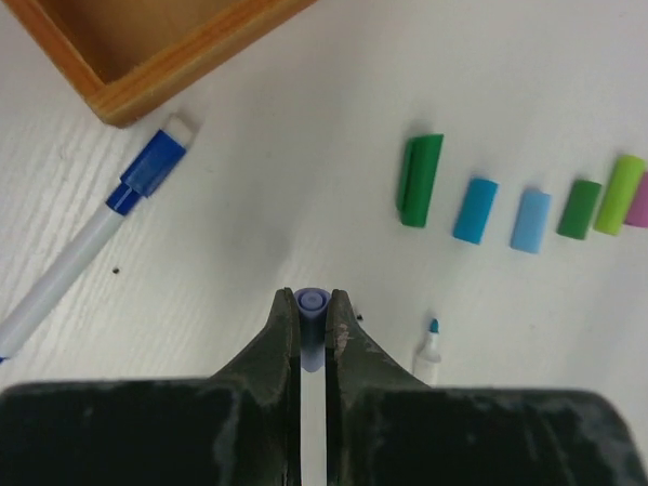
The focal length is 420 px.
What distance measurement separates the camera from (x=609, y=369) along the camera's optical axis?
0.260 metres

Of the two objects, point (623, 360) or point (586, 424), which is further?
point (623, 360)

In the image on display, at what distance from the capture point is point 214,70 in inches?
6.21

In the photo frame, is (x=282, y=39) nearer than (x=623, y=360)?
Yes

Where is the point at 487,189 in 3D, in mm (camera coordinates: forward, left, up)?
(197, -76, 25)

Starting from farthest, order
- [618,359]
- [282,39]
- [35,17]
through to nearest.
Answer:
[618,359], [282,39], [35,17]

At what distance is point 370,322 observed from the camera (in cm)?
20.0

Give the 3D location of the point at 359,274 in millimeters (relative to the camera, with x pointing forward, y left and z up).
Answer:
(193, -16, -14)

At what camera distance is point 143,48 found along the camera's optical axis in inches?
5.77

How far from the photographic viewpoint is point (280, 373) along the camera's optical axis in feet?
0.260

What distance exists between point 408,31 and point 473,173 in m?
0.070

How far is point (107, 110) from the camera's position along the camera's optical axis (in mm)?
108

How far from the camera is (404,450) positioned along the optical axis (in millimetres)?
37

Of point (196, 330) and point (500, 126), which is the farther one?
point (500, 126)

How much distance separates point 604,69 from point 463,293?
0.134 m

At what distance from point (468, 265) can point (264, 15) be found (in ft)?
0.492

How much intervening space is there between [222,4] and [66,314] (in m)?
0.129

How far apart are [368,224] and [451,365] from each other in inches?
3.61

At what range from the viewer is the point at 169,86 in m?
0.122

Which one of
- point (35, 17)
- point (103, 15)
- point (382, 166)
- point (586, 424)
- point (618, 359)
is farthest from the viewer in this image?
point (618, 359)

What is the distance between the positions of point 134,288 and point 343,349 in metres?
0.107

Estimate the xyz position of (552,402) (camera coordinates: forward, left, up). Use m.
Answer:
(0.033, -0.018, -0.013)

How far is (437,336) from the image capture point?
208 millimetres
